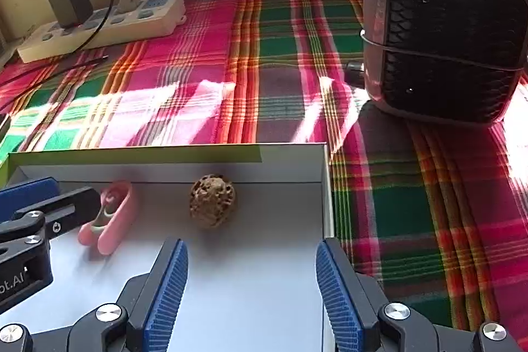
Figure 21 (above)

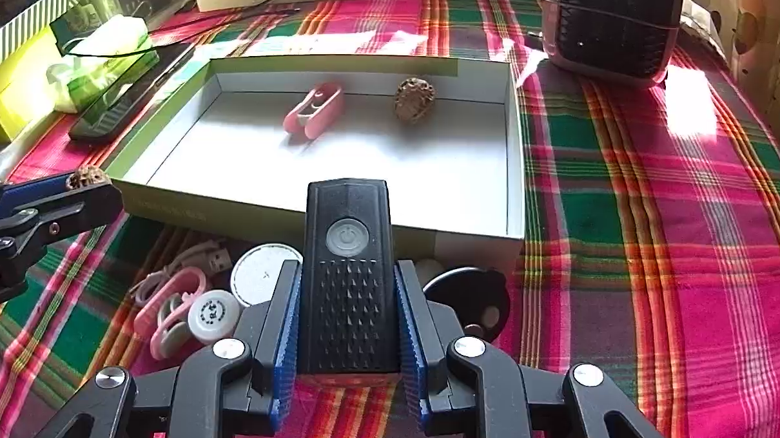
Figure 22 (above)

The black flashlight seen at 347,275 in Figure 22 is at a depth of 0.109m.
